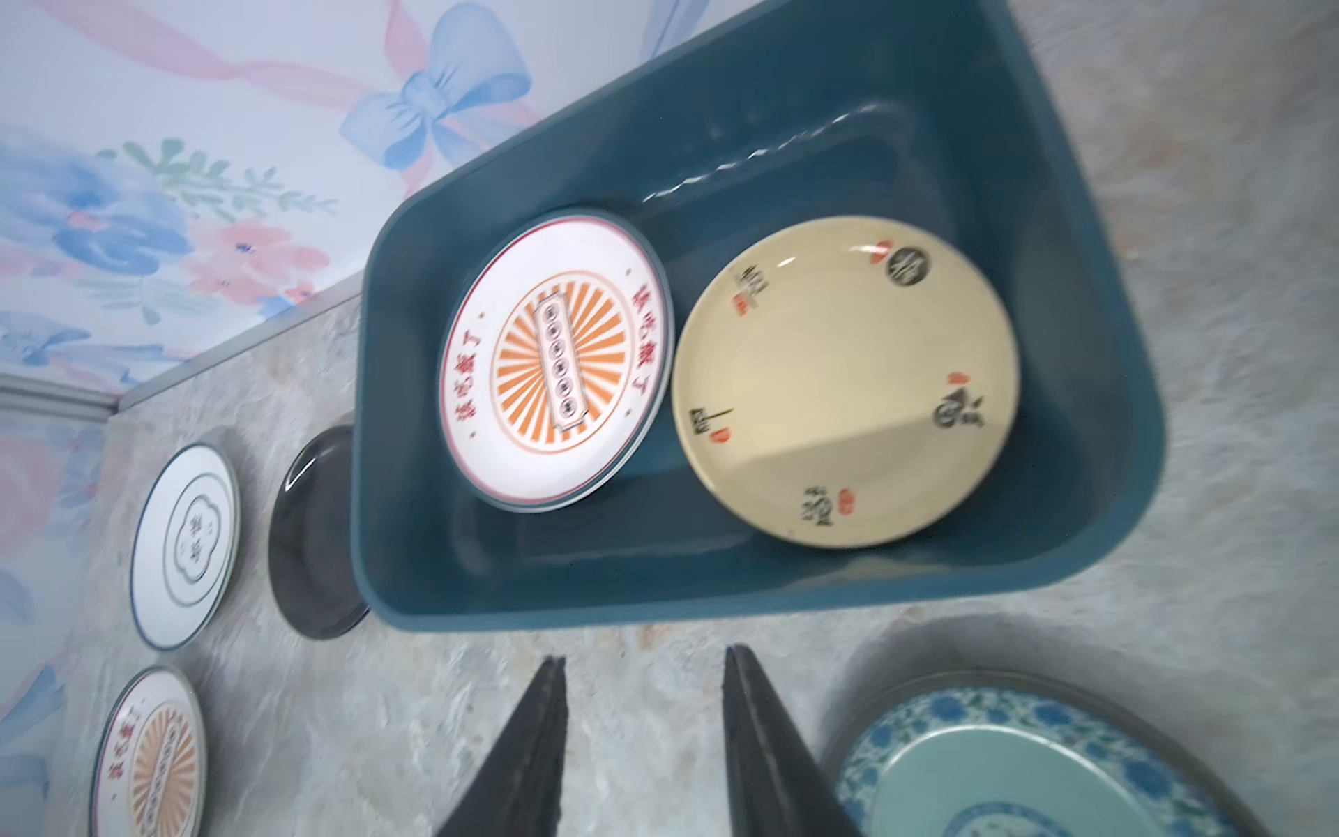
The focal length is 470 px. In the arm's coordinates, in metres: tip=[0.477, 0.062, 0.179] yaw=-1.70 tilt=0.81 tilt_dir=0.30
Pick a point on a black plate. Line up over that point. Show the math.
Black plate: pixel (318, 597)
Spot straight below the gripper: (742, 625)
Offset right in the picture ≈ -0.351 m
Offset up in the picture ≈ -0.010 m (measured parallel to the ground, though from here the point appears above the landing spot)
Picture right, in the arm's axes = (cos(yaw), sin(yaw)) = (cos(-1.70), sin(-1.70)) = (-0.129, -0.992)
Picture up, in the arm's axes = (-sin(yaw), cos(yaw)) = (0.992, -0.129)
Move = offset right × picture right + offset up × picture up = -0.351 × (-0.129, -0.992) + (-0.010) × (0.992, -0.129) = (0.035, 0.349) m
New position = tip + move = (0.477, 0.062) + (0.035, 0.349) = (0.512, 0.411) m
Length of the move = √(0.035² + 0.349²) = 0.351 m
Lined up to begin with (within 0.02 m)? 0.351 ≥ 0.02, so no
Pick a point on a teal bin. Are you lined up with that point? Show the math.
Teal bin: pixel (834, 106)
Spot straight below the gripper: (742, 625)
Offset right in the picture ≈ 0.053 m
Offset up in the picture ≈ 0.243 m
Picture right, in the arm's axes = (cos(yaw), sin(yaw)) = (cos(-1.70), sin(-1.70)) = (-0.129, -0.992)
Picture up, in the arm's axes = (-sin(yaw), cos(yaw)) = (0.992, -0.129)
Move = offset right × picture right + offset up × picture up = 0.053 × (-0.129, -0.992) + 0.243 × (0.992, -0.129) = (0.234, -0.084) m
New position = tip + move = (0.477, 0.062) + (0.234, -0.084) = (0.711, -0.022) m
Length of the move = √(0.234² + (-0.084)²) = 0.249 m
Lined up (within 0.02 m)? 0.249 ≥ 0.02, so no
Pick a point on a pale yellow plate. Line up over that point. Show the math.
Pale yellow plate: pixel (844, 388)
Spot straight below the gripper: (742, 625)
Offset right in the picture ≈ 0.043 m
Offset up in the picture ≈ 0.100 m
Picture right, in the arm's axes = (cos(yaw), sin(yaw)) = (cos(-1.70), sin(-1.70)) = (-0.129, -0.992)
Picture up, in the arm's axes = (-sin(yaw), cos(yaw)) = (0.992, -0.129)
Move = offset right × picture right + offset up × picture up = 0.043 × (-0.129, -0.992) + 0.100 × (0.992, -0.129) = (0.094, -0.056) m
New position = tip + move = (0.477, 0.062) + (0.094, -0.056) = (0.571, 0.006) m
Length of the move = √(0.094² + (-0.056)²) = 0.109 m
Lined up to begin with (within 0.02 m)? 0.109 ≥ 0.02, so no
